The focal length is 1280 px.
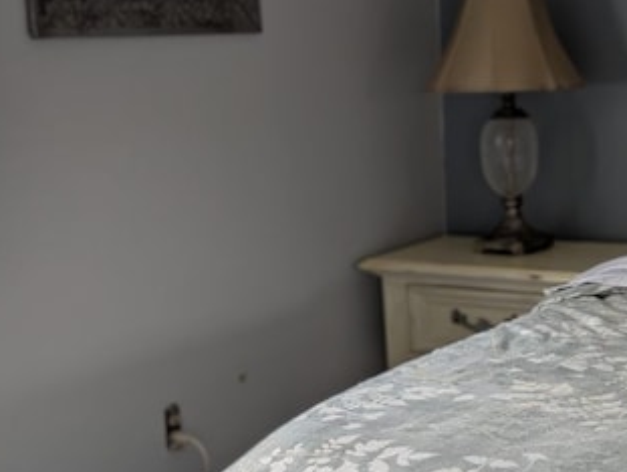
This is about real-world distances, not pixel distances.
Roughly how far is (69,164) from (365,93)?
3.33ft

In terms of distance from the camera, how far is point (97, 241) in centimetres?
287

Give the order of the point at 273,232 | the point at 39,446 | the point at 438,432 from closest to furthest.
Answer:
1. the point at 438,432
2. the point at 39,446
3. the point at 273,232

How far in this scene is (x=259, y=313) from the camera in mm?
3270

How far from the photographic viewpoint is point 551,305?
2.67 metres

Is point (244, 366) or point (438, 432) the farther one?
point (244, 366)

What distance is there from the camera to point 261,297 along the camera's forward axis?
129 inches

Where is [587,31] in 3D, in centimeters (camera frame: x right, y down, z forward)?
(74, -55, 347)

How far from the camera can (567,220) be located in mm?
3588

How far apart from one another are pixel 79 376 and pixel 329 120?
1.01m

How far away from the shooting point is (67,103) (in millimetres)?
2791

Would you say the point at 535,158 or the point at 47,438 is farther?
the point at 535,158

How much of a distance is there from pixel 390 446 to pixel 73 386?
118 cm

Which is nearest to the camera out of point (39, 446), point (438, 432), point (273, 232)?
point (438, 432)

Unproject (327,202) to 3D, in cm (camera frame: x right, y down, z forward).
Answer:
(4, -9, 344)

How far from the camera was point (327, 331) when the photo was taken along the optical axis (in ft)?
11.4

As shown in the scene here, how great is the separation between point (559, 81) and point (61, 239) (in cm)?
133

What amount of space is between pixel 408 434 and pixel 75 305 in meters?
1.17

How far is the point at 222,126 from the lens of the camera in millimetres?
3127

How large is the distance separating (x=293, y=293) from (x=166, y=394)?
48 cm

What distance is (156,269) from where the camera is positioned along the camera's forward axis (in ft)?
9.82

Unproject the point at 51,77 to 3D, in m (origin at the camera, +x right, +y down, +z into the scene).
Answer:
(-0.55, -0.33, 2.76)
